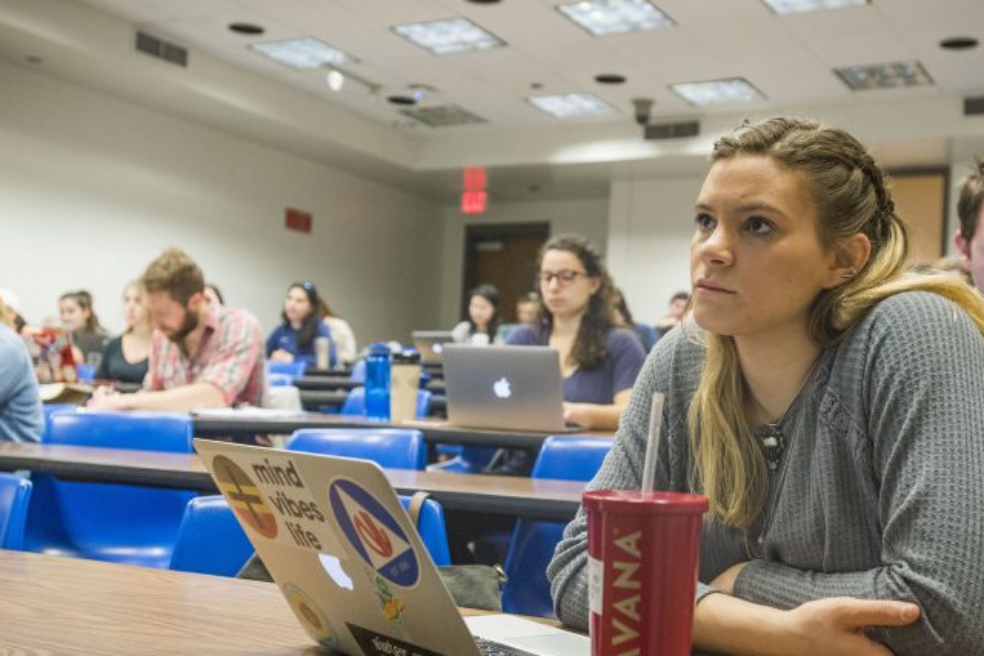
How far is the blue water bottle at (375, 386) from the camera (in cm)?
436.7
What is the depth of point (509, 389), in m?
3.627
